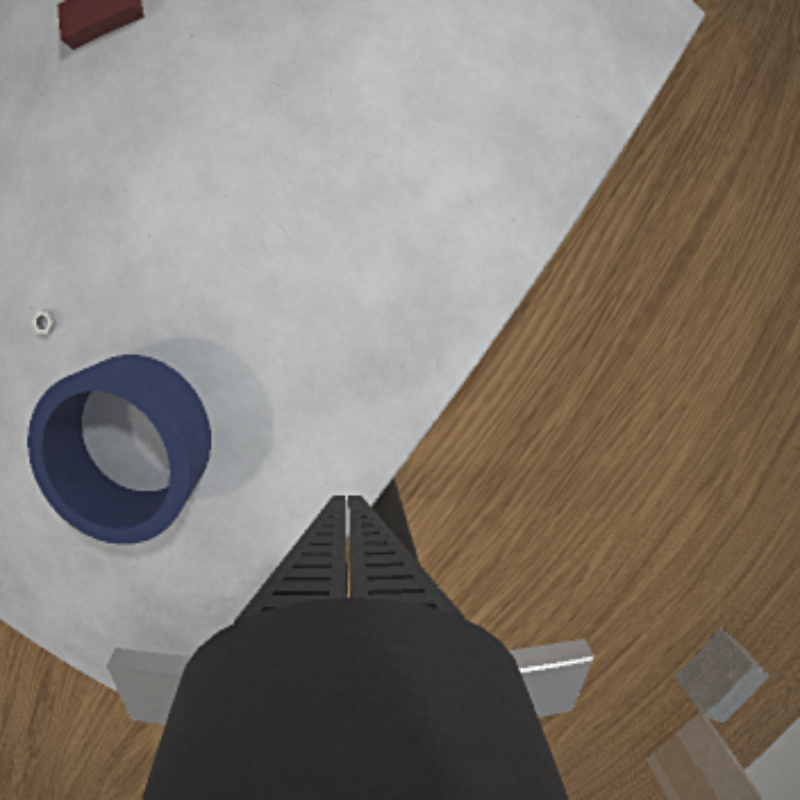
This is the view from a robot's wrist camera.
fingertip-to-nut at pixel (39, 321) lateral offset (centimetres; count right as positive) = -18
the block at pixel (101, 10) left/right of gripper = left
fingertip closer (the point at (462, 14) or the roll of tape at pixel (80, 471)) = roll of tape at pixel (80, 471)
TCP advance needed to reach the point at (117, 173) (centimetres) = 13
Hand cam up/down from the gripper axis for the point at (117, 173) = up
